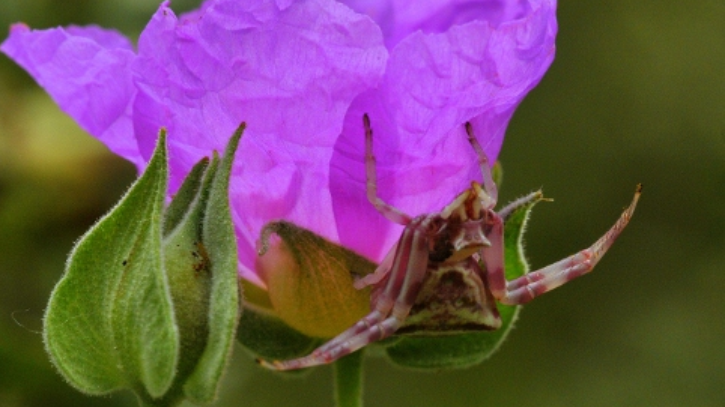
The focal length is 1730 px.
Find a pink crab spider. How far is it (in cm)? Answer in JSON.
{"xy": [448, 265], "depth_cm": 8.7}
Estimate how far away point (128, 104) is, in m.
0.09
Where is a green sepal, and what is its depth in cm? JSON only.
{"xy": [208, 281], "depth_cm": 8.2}
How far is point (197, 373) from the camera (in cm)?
8.1
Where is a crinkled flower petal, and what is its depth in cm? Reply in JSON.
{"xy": [260, 87], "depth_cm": 8.4}
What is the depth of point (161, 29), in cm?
8.5
